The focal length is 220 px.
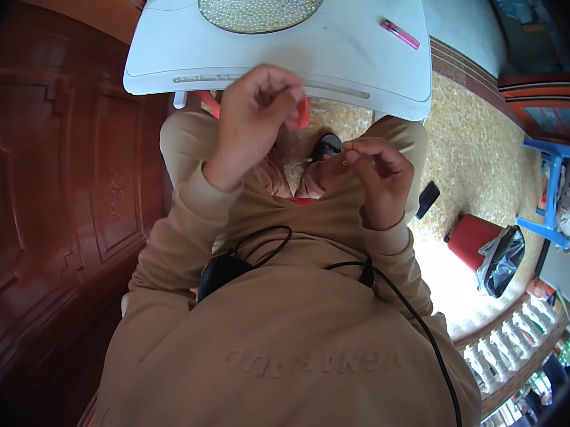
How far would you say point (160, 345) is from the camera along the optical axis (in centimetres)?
16.0

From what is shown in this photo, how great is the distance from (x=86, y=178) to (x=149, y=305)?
1.464 ft

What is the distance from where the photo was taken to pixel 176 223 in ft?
0.76

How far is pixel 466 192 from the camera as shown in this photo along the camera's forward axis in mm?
833

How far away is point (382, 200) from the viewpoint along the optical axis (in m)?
0.22

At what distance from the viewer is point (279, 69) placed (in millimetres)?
193

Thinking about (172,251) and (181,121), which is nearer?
(172,251)

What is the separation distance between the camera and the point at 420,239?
898 millimetres

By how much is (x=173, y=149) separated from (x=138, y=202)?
0.44 meters

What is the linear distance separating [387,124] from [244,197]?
1.109 feet

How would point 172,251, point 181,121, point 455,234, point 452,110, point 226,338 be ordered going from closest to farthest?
point 226,338, point 172,251, point 181,121, point 452,110, point 455,234

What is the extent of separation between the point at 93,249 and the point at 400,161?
2.361ft

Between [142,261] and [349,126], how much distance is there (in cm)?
79.5

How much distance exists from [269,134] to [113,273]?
672 mm

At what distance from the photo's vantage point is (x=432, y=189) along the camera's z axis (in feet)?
2.73

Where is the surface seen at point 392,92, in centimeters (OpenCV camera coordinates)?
(18.7, -20.7, 30.0)

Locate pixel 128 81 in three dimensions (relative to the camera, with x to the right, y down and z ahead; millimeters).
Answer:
(-305, -257, 286)

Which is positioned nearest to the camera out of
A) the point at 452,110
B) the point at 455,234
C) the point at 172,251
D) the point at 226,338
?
the point at 226,338

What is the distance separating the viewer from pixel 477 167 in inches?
31.06

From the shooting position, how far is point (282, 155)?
80.7 cm

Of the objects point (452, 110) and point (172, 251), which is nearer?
point (172, 251)

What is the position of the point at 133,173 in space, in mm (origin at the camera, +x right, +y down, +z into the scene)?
(-509, -133, 597)
